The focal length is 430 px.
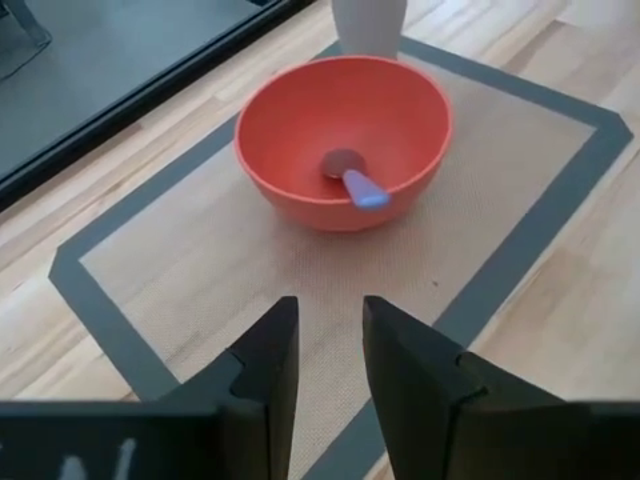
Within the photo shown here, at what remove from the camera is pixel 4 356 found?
0.995ft

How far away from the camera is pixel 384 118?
35.5 cm

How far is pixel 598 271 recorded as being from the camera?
0.978ft

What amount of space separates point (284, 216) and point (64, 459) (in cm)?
31.9

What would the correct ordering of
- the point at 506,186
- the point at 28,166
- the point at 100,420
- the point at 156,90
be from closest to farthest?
the point at 100,420, the point at 506,186, the point at 28,166, the point at 156,90

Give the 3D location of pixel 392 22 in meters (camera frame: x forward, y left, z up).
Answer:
(0.399, -0.066, 0.200)

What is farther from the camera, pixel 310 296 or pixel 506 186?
pixel 506 186

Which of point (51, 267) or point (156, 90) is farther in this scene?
point (156, 90)

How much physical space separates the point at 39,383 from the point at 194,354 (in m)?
0.114

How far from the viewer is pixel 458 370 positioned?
0.227 ft

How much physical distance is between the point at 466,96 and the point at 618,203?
15.7 cm

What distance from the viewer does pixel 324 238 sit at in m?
0.334

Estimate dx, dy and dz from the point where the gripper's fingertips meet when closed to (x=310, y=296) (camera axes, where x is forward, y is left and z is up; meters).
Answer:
(0.197, 0.011, -0.020)

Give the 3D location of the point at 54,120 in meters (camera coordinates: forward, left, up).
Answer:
(1.954, 1.256, 0.564)

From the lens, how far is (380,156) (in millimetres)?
361

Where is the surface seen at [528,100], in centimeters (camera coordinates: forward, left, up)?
(39.6, -18.6, 12.5)

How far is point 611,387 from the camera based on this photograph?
25.7 cm

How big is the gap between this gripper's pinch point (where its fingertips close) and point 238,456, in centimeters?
6.8

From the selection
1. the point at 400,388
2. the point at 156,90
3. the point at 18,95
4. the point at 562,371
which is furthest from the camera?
the point at 18,95

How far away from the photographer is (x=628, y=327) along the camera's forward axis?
275mm

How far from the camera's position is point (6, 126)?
1966 millimetres

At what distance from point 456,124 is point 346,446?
28.2 cm

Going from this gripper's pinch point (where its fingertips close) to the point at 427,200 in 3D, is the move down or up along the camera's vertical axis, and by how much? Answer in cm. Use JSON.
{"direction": "up", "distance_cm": 5.1}

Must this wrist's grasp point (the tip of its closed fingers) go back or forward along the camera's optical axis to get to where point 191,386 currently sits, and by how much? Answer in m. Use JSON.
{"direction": "back", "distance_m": 0.048}

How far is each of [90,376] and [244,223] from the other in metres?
0.159

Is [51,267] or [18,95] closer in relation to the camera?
[51,267]

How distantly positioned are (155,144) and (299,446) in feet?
1.021
